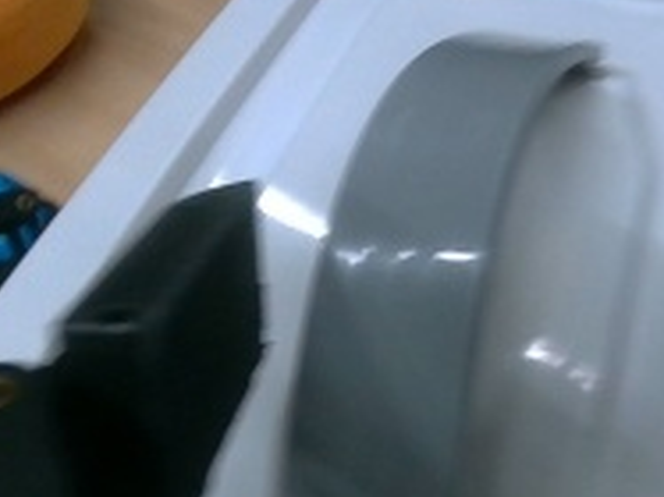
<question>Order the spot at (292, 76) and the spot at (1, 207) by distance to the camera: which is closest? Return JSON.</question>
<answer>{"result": "spot at (292, 76)"}</answer>
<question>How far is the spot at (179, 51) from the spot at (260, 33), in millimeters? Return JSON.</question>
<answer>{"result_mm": 213}</answer>
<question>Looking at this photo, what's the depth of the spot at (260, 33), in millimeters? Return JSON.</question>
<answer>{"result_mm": 191}</answer>
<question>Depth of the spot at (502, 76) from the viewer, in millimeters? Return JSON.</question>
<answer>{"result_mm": 122}</answer>
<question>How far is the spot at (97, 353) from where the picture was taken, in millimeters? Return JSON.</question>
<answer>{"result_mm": 70}</answer>
